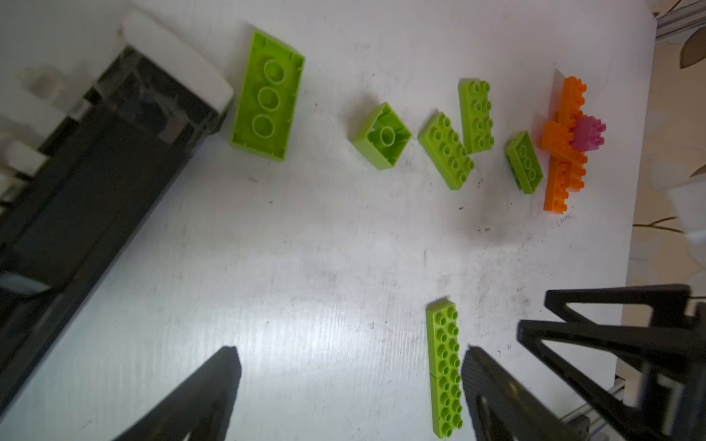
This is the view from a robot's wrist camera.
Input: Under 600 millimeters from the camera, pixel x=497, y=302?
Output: yes
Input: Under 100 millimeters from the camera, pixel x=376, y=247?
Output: no
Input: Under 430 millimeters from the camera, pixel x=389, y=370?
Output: yes
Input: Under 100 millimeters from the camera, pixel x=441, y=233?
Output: no
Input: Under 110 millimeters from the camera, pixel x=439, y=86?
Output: no
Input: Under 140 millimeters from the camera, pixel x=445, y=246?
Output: no
